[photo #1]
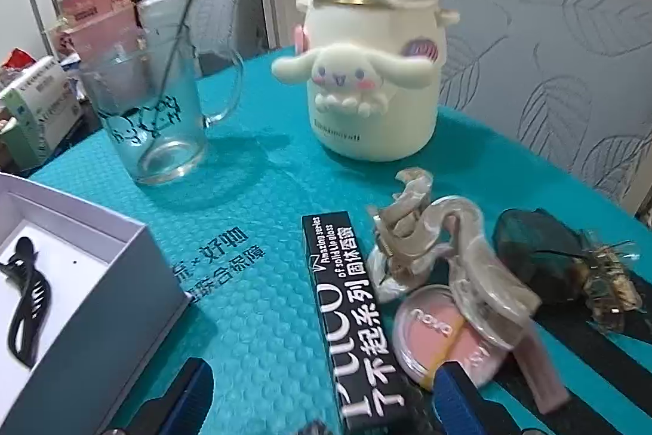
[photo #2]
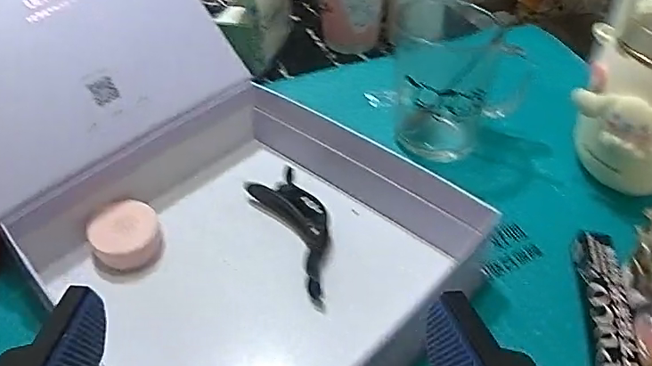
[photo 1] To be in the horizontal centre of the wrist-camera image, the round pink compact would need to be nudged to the left.
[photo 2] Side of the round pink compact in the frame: left.
